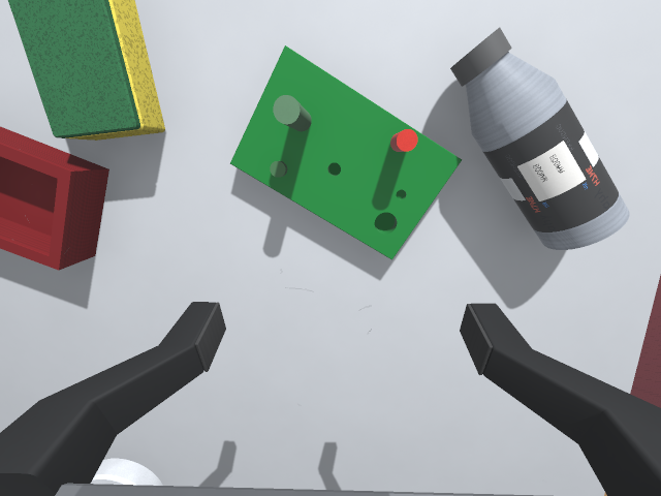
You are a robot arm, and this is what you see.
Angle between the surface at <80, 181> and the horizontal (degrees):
90
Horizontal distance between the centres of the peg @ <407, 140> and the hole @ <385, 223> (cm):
5.5
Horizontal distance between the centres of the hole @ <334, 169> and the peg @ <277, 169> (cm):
3.8
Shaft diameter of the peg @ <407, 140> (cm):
1.2
